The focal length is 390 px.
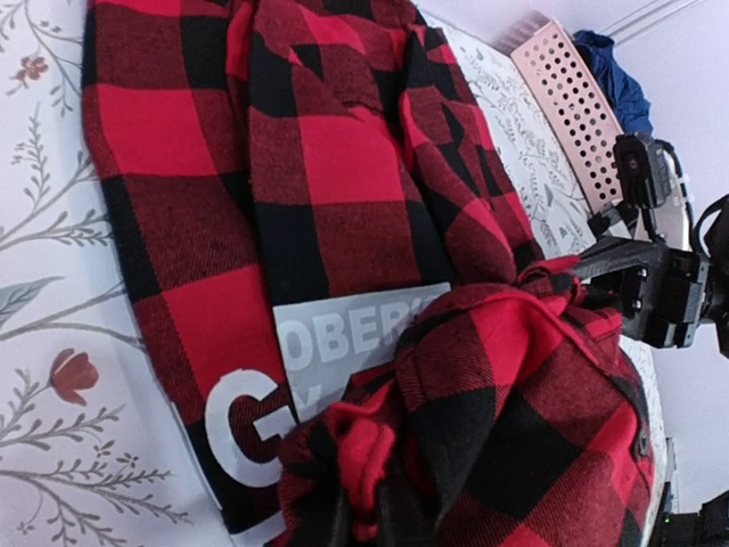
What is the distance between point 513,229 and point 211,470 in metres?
0.229

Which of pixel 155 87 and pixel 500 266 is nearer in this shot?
pixel 155 87

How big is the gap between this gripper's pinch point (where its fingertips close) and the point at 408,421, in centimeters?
1.8

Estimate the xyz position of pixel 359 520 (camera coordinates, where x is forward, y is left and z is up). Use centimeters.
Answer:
(6.7, 0.0, -5.1)

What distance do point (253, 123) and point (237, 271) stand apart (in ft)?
0.172

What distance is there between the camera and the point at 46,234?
92mm

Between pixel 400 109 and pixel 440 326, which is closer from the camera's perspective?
pixel 440 326

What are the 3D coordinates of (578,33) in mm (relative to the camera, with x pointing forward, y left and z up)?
(470, -342, 370)

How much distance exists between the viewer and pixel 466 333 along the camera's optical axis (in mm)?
115

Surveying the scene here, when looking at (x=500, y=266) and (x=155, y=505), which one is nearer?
(x=155, y=505)

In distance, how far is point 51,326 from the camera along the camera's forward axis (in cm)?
8.7

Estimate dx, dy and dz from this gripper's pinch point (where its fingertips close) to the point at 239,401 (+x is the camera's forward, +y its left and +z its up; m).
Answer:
(0.012, 0.036, 0.013)

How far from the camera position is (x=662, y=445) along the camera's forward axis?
1.566ft

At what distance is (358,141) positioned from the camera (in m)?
0.145

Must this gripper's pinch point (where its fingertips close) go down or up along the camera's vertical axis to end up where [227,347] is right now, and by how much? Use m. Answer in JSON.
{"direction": "up", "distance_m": 0.029}

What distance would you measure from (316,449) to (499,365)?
60mm

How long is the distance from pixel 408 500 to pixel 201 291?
0.079 m

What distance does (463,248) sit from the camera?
16.9 centimetres

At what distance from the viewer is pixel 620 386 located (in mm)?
118

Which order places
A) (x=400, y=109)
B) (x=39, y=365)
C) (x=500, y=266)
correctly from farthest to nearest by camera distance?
(x=400, y=109), (x=500, y=266), (x=39, y=365)

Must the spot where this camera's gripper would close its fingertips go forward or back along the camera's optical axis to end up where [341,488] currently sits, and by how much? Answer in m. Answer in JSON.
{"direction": "back", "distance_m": 0.021}

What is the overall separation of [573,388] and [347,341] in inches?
3.20

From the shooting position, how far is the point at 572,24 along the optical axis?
0.442 metres

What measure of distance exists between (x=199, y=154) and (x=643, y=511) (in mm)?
215

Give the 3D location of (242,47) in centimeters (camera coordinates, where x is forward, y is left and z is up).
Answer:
(13.7, 4.9, 9.1)

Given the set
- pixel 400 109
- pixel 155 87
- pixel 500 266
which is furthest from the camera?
pixel 400 109

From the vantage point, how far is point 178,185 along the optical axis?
112 millimetres
